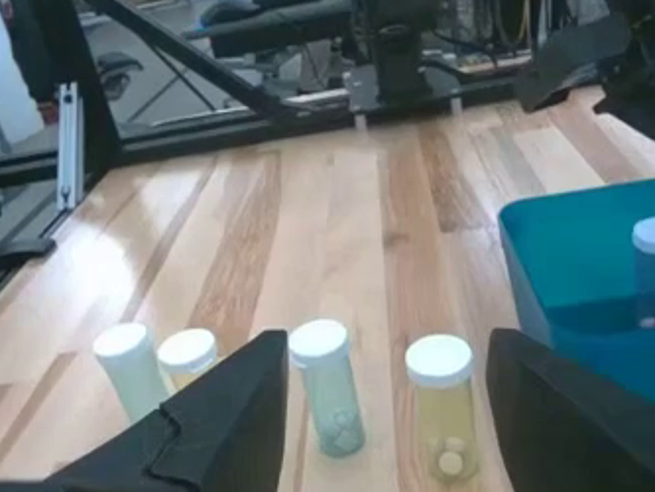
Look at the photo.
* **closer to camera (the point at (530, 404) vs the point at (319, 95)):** The point at (530, 404).
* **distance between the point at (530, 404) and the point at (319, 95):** 725 mm.
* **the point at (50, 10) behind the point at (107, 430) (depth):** 351 mm.
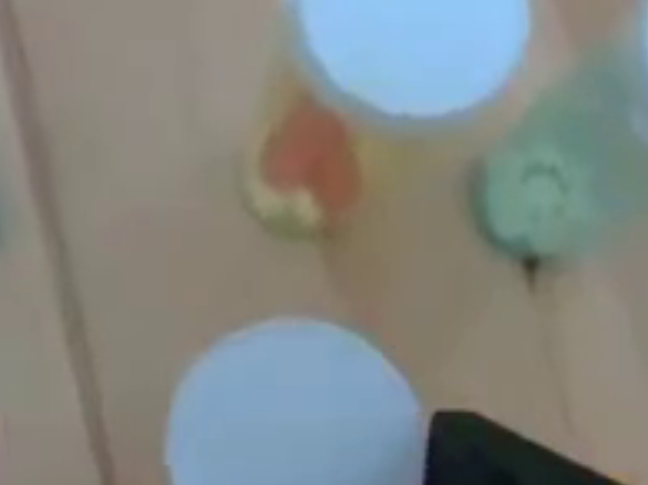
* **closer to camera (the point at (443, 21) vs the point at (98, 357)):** The point at (443, 21).
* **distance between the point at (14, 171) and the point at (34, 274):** 18 mm.
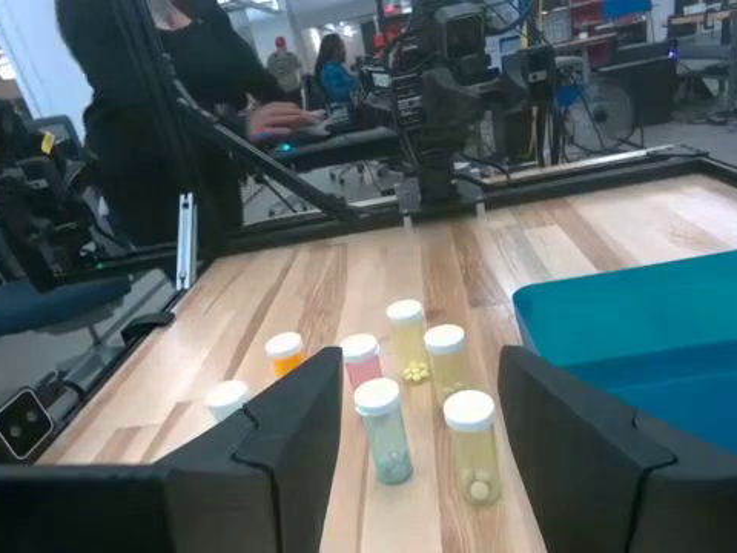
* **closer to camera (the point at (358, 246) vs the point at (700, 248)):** The point at (700, 248).
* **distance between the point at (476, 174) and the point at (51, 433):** 631 mm.
